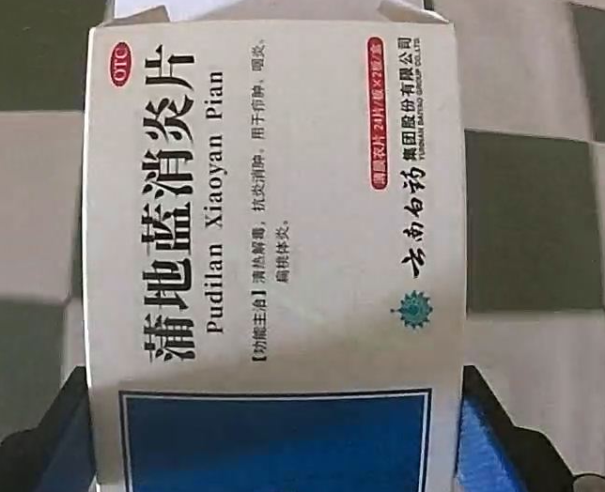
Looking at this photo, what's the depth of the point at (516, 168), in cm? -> 24.5
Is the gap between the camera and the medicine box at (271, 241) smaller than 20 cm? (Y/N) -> Y
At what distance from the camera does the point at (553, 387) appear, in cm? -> 22.8
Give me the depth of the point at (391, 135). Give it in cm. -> 10.8
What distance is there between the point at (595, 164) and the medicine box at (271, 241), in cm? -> 20.8
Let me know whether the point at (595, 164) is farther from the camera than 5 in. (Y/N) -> Y
